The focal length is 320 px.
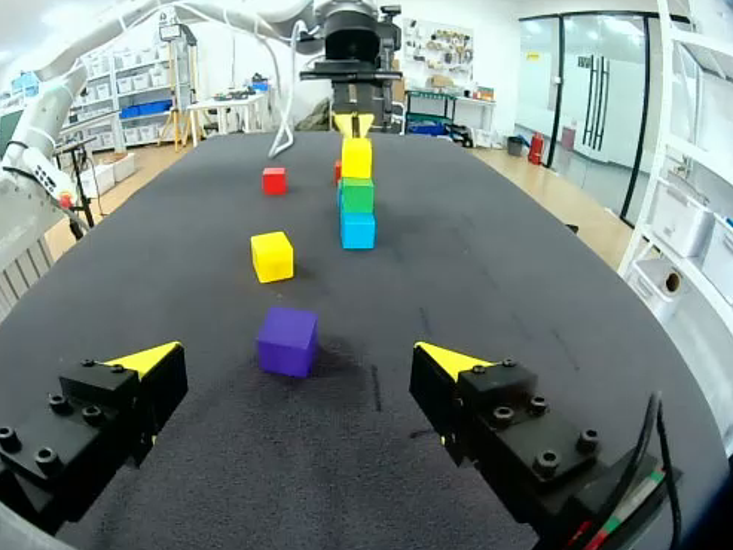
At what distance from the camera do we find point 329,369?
0.633ft

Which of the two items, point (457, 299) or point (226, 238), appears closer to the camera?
point (457, 299)

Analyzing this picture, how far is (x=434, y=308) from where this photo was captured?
0.251 m

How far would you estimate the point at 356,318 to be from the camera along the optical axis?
0.233m

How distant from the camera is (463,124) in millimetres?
4451

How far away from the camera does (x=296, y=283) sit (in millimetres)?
261

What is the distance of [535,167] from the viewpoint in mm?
3925

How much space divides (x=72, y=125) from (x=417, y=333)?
3.471 m

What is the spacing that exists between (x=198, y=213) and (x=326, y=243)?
177 mm

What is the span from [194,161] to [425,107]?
4491 millimetres

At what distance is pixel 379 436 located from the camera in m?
0.158

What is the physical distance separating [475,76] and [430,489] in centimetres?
529.9

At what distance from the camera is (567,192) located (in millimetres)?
3124

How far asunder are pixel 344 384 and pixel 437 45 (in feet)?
16.631

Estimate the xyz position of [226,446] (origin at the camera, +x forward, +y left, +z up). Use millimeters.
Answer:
(137, 68, -94)

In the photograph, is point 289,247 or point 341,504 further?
point 289,247

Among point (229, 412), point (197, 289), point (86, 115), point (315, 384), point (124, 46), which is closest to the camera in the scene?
point (229, 412)

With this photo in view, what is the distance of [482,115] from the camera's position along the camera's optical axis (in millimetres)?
4385

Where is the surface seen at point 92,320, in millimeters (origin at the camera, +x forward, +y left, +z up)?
(181, 216, -46)

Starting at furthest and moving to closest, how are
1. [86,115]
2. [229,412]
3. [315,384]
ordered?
[86,115], [315,384], [229,412]

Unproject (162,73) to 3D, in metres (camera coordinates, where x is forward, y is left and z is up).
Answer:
(2.984, 2.722, 2.769)

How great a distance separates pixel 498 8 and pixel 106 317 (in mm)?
5721

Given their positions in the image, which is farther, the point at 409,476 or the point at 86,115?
the point at 86,115
